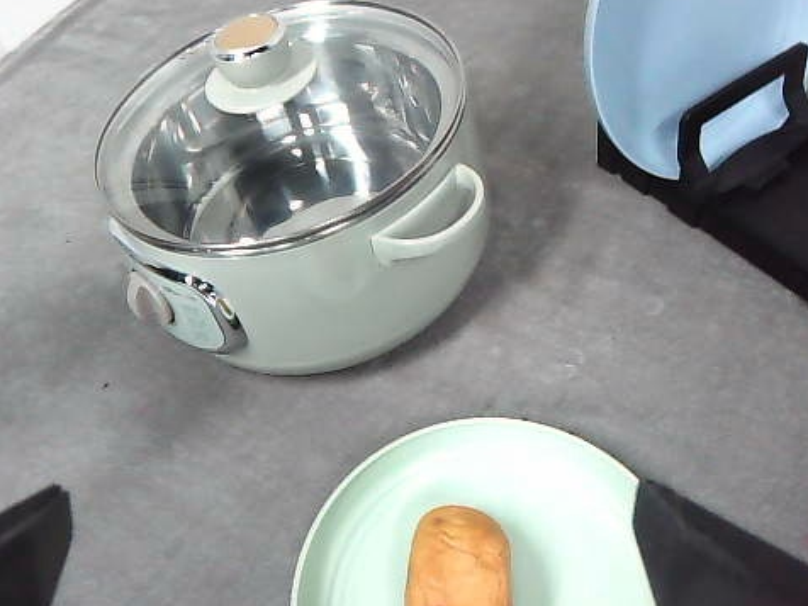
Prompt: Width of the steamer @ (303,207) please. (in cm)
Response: Looks like 22.7 centimeters.

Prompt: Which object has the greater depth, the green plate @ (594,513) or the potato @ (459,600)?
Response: The green plate lies farther out.

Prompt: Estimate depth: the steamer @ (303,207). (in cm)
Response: Looks like 59.3 centimeters.

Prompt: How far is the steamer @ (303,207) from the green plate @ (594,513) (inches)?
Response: The distance is about 12.3 inches.

